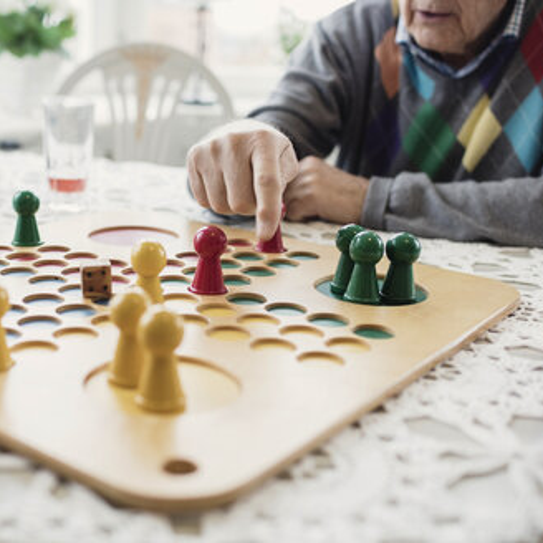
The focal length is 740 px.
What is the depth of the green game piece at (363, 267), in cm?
69.7
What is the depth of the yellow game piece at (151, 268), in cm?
66.5
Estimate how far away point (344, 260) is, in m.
0.735
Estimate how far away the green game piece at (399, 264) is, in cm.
70.6
